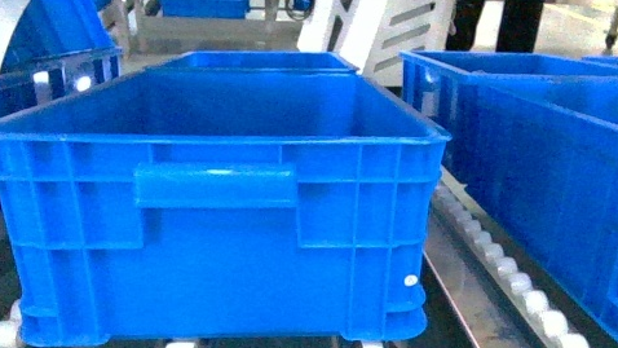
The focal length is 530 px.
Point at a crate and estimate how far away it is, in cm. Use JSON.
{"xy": [219, 252], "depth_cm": 36.7}
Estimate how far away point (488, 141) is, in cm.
68.9
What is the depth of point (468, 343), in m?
0.40
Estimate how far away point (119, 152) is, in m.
0.33
